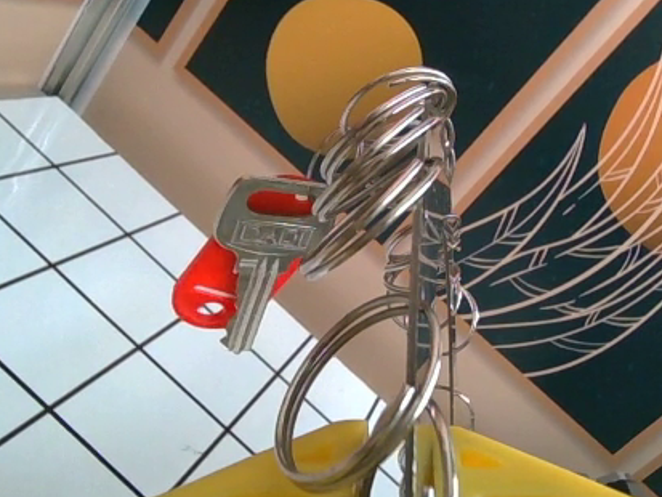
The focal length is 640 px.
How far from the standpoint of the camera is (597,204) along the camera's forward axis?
0.63m

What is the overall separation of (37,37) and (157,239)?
10.45 inches

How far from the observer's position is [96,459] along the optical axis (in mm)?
449

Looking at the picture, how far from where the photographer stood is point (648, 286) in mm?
630

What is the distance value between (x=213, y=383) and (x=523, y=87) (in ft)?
1.35

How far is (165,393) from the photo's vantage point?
0.53 m

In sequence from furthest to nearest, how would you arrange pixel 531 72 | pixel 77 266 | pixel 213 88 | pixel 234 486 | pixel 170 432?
pixel 213 88 > pixel 531 72 > pixel 77 266 > pixel 170 432 > pixel 234 486

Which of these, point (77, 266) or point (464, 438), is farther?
point (77, 266)

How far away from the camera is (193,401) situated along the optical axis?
1.763 ft

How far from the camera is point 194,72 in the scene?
74.2 centimetres

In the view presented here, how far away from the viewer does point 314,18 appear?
0.68m

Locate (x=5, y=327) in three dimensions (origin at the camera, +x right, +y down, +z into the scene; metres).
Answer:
(-0.233, 0.057, 0.480)

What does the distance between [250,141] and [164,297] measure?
0.733ft

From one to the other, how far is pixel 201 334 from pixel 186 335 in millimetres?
17

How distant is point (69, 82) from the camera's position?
2.527 ft

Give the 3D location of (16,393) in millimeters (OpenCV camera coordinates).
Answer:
(-210, 97, 448)

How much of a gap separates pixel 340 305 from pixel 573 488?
2.241 feet

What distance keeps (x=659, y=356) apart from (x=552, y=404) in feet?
0.42

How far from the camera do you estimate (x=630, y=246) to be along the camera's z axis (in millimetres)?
626

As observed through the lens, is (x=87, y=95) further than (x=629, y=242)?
Yes

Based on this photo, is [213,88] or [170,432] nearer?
[170,432]

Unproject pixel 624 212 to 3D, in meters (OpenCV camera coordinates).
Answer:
(0.299, -0.037, 0.619)

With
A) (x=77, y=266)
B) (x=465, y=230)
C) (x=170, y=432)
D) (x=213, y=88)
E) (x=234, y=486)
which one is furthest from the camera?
(x=213, y=88)
